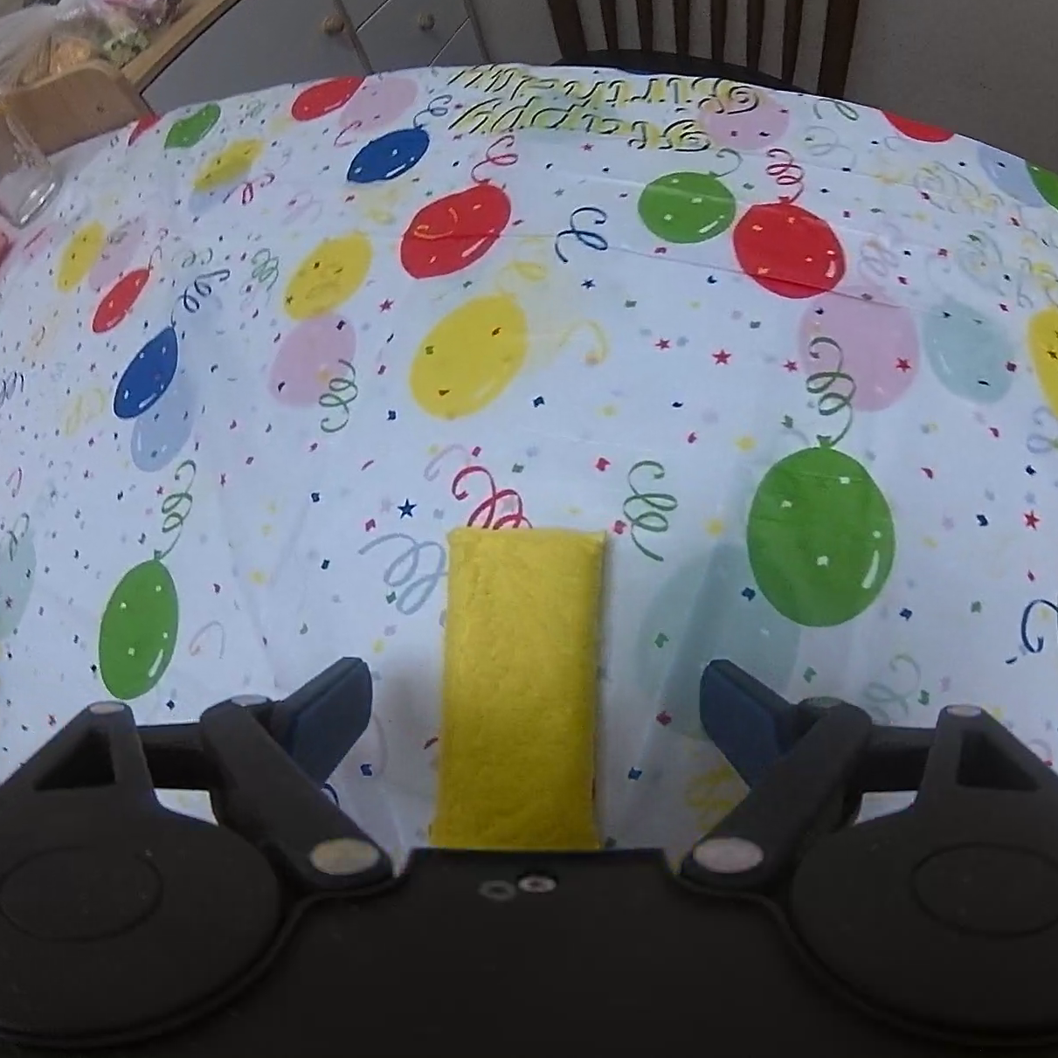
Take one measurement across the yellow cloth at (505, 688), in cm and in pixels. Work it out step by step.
Physical size ≈ 3.7 cm
Endpoints: (443, 688), (596, 690)
Size in the image = √((596 − 443)² + (690 − 688)²) = 153 px
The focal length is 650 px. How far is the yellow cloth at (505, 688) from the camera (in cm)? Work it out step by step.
Depth = focal length × physical size / size in the image = 650 × 3.7 / 153 = 15.7 cm
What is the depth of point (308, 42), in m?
0.495
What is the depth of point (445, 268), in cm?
22.1
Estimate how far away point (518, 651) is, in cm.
15.5
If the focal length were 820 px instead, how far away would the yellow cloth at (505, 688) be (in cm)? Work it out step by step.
Depth = focal length × physical size / size in the image = 820 × 3.7 / 153 = 19.8 cm
